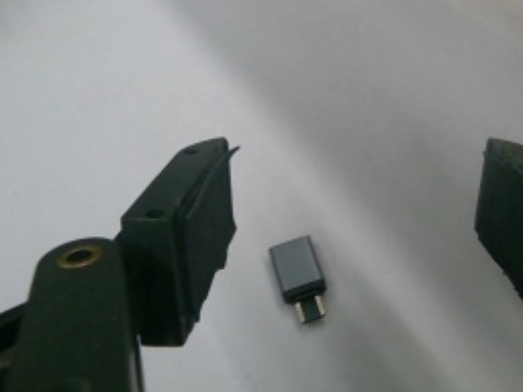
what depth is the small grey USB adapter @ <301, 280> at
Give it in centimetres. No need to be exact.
approx. 14 cm
